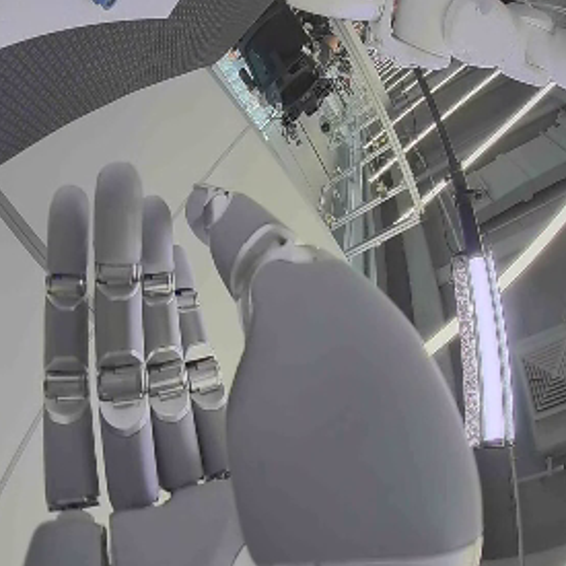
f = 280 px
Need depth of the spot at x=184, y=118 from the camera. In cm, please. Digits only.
119.7
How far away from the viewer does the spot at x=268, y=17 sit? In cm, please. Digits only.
153.0
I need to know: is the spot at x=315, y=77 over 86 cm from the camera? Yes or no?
yes
